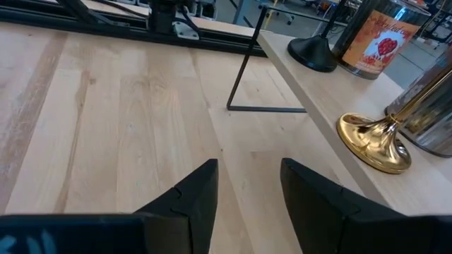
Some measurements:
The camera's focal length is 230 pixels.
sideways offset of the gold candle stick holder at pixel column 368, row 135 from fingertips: 0.108 m right.
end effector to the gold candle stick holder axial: 0.081 m.
